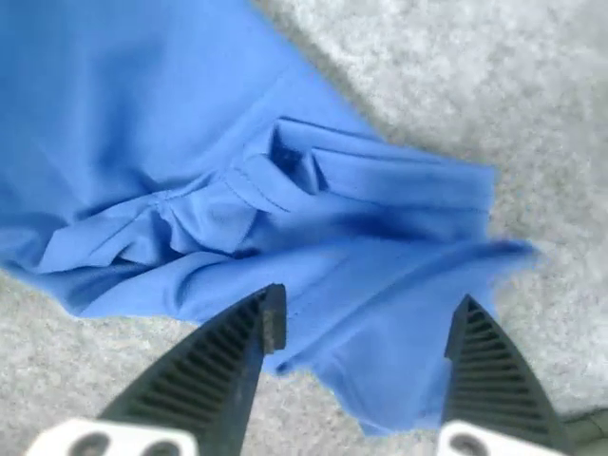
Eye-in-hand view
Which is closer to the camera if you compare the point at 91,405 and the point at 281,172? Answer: the point at 281,172
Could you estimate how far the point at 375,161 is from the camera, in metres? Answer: 0.157 metres
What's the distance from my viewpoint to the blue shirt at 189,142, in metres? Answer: 0.160 metres
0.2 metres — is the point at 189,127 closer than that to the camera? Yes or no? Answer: yes
